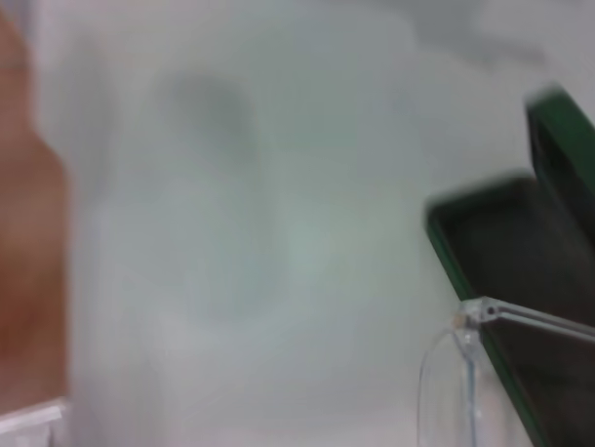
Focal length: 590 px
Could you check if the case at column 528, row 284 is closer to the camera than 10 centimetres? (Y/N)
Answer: N
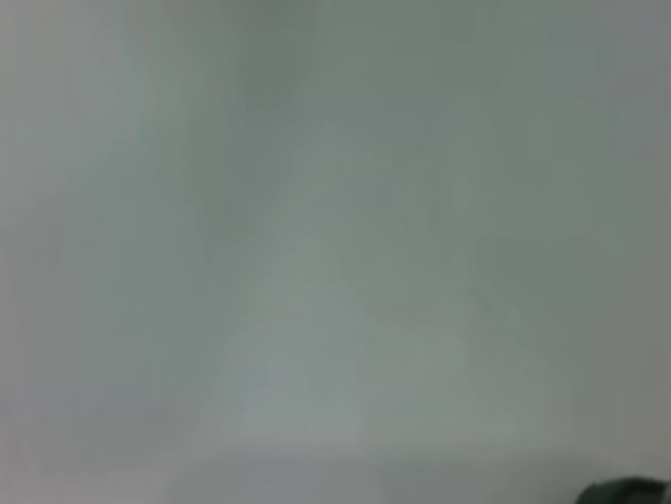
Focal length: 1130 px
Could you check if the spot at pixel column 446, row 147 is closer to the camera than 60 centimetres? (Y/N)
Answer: Y
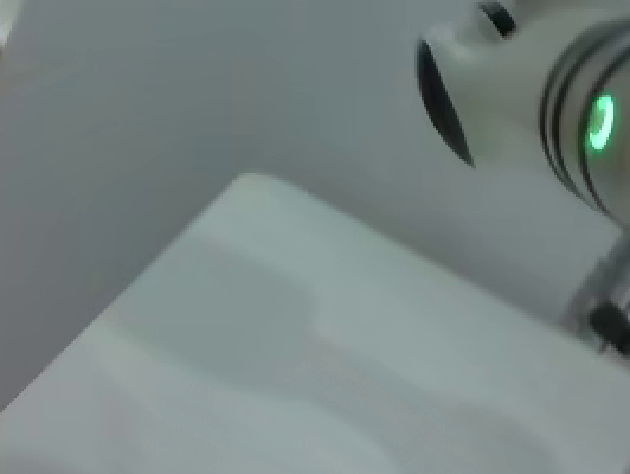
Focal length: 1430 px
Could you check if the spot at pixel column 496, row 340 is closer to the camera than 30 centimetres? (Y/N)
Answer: N
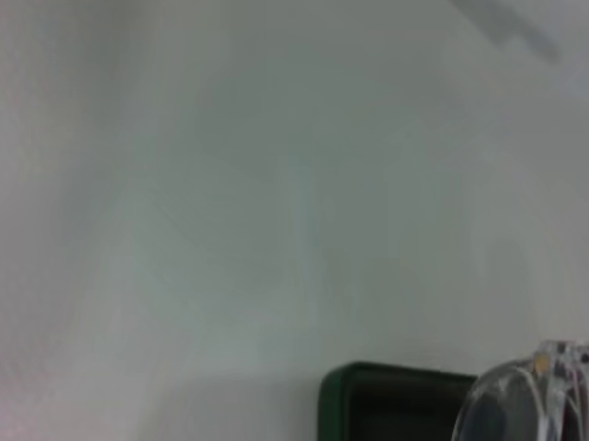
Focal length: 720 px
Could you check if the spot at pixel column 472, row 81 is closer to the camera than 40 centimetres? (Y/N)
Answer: Y
